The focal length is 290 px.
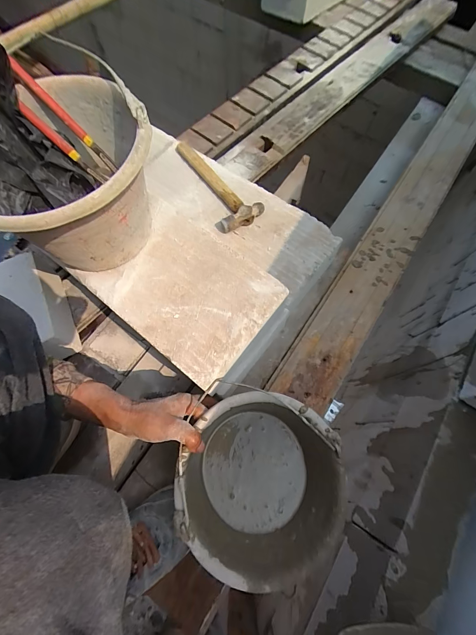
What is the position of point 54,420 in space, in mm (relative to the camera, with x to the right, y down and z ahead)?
(-252, 141, 396)

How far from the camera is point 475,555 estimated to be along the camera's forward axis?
0.546 m

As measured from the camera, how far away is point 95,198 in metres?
0.295

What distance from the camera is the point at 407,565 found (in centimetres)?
49.6

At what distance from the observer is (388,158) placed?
0.996 m

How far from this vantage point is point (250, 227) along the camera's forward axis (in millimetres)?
598

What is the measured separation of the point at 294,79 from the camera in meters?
0.948

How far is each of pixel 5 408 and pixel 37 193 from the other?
29.3 centimetres

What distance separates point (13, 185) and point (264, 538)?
0.605m

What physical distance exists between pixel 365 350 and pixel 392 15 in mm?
1315

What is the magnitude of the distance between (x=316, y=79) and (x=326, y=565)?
1.387 m

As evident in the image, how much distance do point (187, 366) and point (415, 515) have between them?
0.513m

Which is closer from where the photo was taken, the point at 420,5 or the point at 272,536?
the point at 272,536

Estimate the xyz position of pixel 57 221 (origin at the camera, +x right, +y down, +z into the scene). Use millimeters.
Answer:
(-182, -97, 295)

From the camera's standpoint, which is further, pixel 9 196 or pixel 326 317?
pixel 326 317

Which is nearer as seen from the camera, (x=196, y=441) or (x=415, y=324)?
(x=196, y=441)

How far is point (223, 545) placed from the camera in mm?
407

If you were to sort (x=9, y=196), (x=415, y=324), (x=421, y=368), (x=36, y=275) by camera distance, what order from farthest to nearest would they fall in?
(x=415, y=324)
(x=421, y=368)
(x=36, y=275)
(x=9, y=196)

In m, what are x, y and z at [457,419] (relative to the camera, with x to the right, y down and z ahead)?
(0.449, 0.208, 0.588)

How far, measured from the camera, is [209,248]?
469 mm

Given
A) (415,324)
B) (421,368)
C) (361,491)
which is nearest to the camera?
(361,491)

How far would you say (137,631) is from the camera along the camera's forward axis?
23.80 inches

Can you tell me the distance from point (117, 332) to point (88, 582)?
0.522 meters
